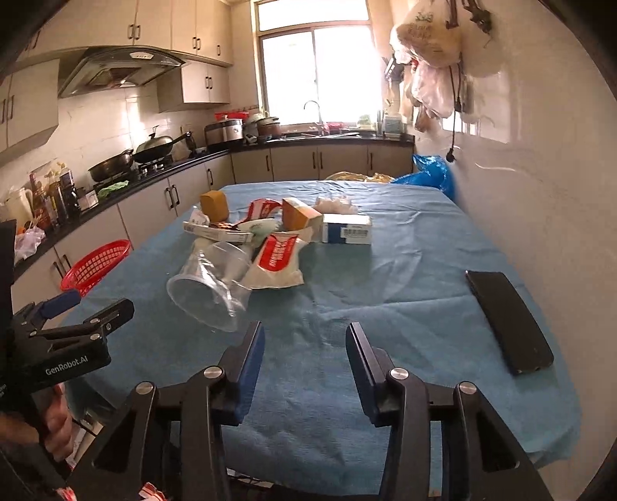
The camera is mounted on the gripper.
Of the spot at x=432, y=444 and the spot at x=235, y=339, which one is farther from the camera?
Options: the spot at x=432, y=444 | the spot at x=235, y=339
the spot at x=235, y=339

Of the spot at x=464, y=93 and the spot at x=363, y=78, which one is farther from the camera?
Options: the spot at x=464, y=93 | the spot at x=363, y=78
the spot at x=363, y=78

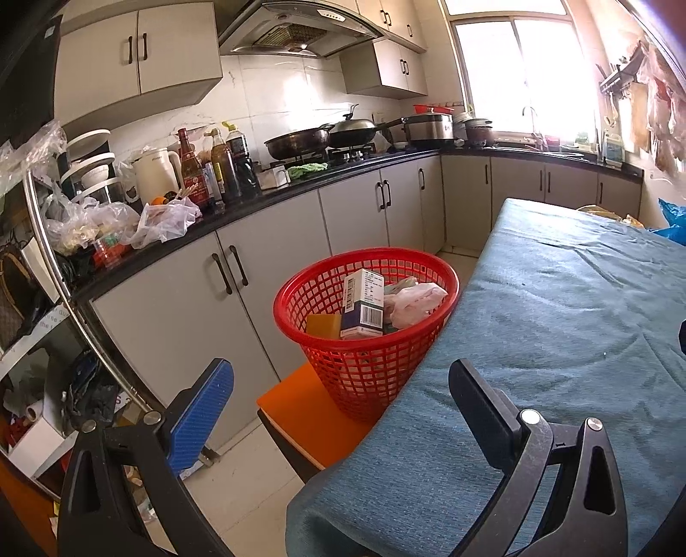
Of the spot at x=316, y=508 and the spot at x=222, y=324, which one is farther from the camera?
Options: the spot at x=222, y=324 | the spot at x=316, y=508
the spot at x=222, y=324

Of the spot at x=224, y=273 and the spot at x=330, y=87, which one is farther from the camera?
Options: the spot at x=224, y=273 | the spot at x=330, y=87
the spot at x=330, y=87

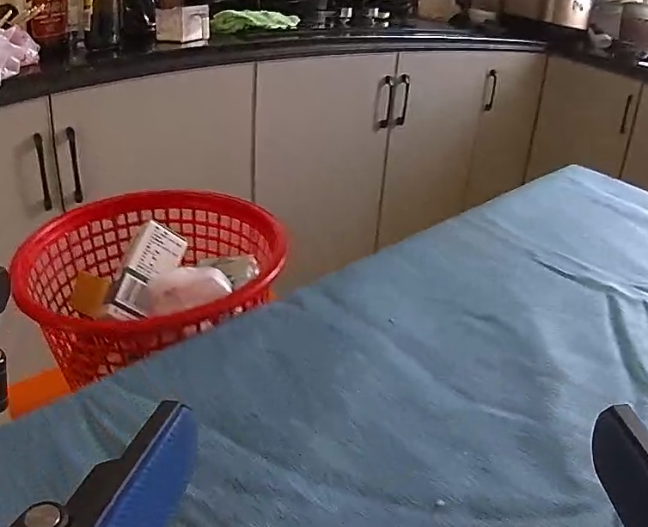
Of the spot at x=382, y=384 and the spot at x=632, y=318, which one is farther from the camera?
Options: the spot at x=382, y=384 | the spot at x=632, y=318
the spot at x=632, y=318

Of the spot at x=283, y=283 and the spot at x=70, y=136, which one is farther from the camera?
Options: the spot at x=70, y=136 | the spot at x=283, y=283
the spot at x=283, y=283

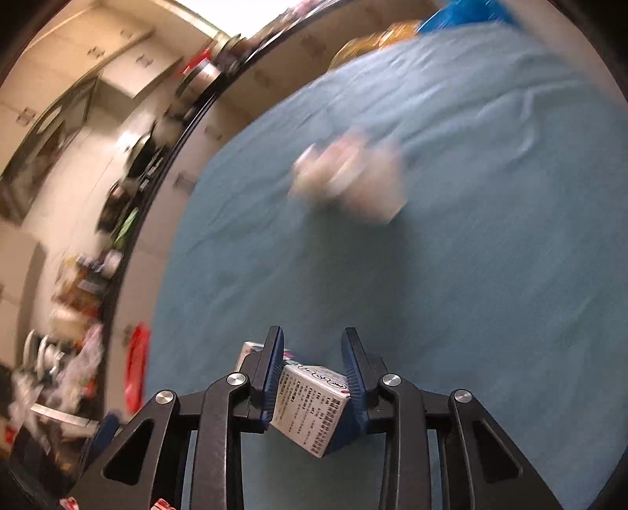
Of the spot at x=252, y=436 and the spot at x=261, y=281, which one is farther from the camera?
Options: the spot at x=261, y=281 | the spot at x=252, y=436
the spot at x=261, y=281

Of the spot at x=177, y=246 and the spot at x=261, y=323, which one is farther from the camera?
Options: the spot at x=261, y=323 | the spot at x=177, y=246
the spot at x=177, y=246

